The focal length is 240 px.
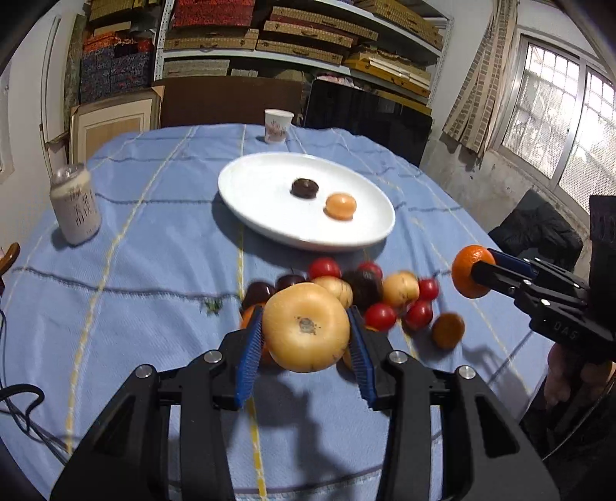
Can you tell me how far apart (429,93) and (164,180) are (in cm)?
189.7

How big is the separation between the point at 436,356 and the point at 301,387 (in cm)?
14.1

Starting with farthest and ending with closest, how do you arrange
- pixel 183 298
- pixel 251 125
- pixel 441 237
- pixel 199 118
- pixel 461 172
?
pixel 461 172, pixel 199 118, pixel 251 125, pixel 441 237, pixel 183 298

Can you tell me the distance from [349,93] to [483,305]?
138.4 centimetres

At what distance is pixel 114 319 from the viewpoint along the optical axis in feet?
0.51

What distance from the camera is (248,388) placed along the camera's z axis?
0.07m

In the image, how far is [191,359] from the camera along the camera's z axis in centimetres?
15.5

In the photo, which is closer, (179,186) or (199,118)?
(179,186)

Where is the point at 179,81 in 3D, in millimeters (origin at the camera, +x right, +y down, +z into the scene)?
(-693, -962, 924)

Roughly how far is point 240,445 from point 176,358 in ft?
0.27

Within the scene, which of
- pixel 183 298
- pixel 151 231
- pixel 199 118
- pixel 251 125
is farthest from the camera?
pixel 199 118

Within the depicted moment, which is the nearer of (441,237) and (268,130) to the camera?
(441,237)

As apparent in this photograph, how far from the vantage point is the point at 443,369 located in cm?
18.5

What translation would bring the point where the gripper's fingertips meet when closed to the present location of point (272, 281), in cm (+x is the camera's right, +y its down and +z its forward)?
(-3.2, -0.7, 10.3)

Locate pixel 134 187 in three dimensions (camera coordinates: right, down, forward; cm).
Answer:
(-27.7, -10.9, 30.3)

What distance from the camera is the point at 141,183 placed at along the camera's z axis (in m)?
0.32

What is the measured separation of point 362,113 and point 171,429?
1.61 metres

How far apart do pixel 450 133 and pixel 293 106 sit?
111.7 cm

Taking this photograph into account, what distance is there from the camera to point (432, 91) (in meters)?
1.37

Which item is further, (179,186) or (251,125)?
(251,125)

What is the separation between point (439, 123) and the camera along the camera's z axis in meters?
1.43

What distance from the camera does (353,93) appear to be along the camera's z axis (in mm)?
1179

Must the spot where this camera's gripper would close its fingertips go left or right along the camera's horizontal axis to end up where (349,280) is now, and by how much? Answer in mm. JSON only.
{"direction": "right", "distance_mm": 41}

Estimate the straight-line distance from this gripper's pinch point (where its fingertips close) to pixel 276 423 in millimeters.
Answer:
85

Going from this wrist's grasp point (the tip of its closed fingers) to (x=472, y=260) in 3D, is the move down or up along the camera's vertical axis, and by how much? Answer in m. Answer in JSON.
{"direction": "up", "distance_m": 0.029}

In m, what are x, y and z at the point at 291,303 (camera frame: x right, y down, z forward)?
(-0.006, 0.022, 0.103)

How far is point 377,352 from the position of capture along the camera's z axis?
8.2 centimetres
